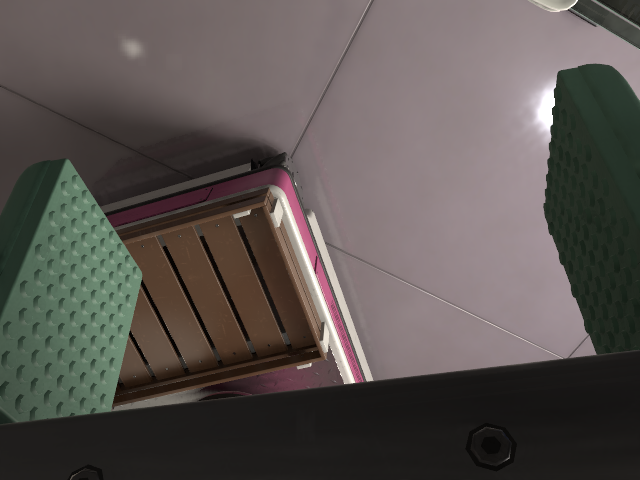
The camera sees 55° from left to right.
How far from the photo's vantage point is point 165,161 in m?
1.292

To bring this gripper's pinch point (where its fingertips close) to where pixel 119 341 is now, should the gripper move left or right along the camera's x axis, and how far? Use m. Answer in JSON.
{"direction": "left", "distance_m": 0.043}

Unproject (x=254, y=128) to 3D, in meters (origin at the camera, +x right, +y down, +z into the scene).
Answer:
(-0.133, -0.227, 1.249)

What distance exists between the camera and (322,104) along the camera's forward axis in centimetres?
121.8

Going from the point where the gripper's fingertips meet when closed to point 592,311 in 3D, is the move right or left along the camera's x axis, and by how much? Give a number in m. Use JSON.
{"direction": "right", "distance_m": 0.049}

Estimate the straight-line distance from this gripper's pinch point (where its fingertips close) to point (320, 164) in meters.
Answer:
1.154

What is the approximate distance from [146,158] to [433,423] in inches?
51.15

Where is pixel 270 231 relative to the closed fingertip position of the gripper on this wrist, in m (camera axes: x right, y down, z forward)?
(-0.085, -0.003, 0.924)

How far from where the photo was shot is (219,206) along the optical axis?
102.9 cm

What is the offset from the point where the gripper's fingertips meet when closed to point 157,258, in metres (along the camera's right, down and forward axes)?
(-0.289, 0.044, 0.961)

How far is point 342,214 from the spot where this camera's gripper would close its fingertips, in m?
1.195

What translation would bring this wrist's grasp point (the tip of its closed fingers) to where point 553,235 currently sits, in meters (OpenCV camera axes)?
(0.050, 0.010, 0.000)

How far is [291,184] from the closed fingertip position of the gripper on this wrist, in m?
1.008

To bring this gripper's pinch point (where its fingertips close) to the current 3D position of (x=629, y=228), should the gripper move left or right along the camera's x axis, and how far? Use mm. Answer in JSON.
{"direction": "right", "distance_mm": 44}

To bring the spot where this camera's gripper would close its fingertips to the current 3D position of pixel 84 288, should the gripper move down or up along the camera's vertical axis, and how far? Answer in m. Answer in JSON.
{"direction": "down", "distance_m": 0.021}

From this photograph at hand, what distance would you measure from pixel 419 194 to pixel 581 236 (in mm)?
1200

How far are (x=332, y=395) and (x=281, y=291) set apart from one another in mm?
1047

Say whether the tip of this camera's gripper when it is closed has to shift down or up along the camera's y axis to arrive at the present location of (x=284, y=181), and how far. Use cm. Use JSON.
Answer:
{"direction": "up", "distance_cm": 9.3}

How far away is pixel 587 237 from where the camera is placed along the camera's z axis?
0.107 m

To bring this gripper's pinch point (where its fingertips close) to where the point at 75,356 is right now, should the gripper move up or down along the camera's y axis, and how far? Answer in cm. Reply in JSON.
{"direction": "down", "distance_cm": 3.3}
